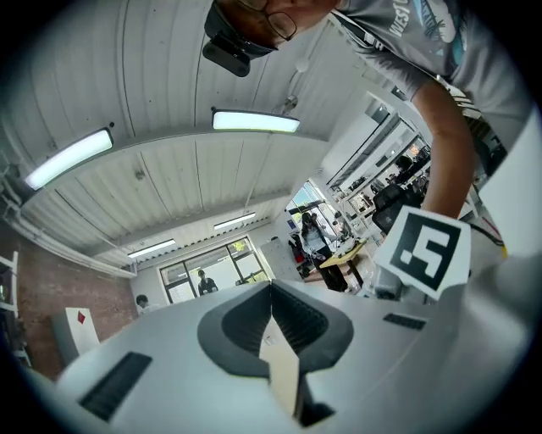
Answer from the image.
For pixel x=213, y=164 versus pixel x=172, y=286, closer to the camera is pixel x=213, y=164.
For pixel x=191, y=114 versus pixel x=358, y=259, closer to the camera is pixel x=191, y=114.
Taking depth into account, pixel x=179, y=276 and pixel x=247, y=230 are 3.17 meters apart.
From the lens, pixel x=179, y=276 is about 3.81 meters away.
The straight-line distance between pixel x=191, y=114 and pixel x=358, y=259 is 4.39 meters.
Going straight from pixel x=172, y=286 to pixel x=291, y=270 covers 4.47 meters.
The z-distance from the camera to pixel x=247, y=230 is 5.28 meters.
